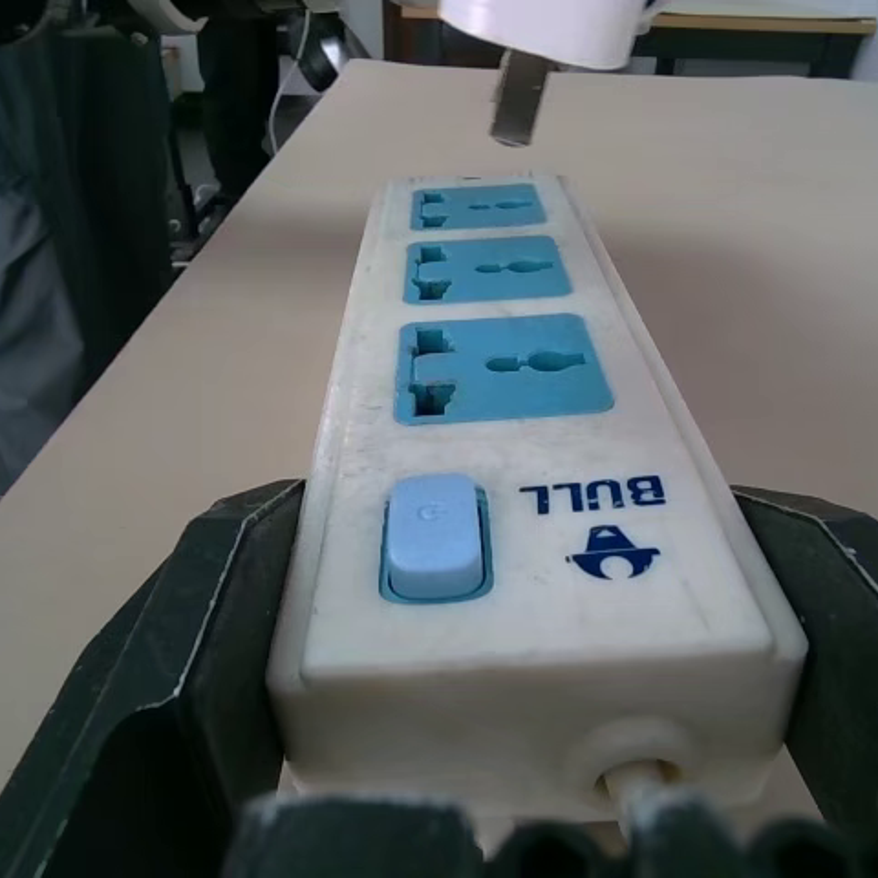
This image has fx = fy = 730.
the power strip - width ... 5.5cm
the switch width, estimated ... 1.0cm
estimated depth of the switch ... 7.6cm
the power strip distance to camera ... 7.6cm
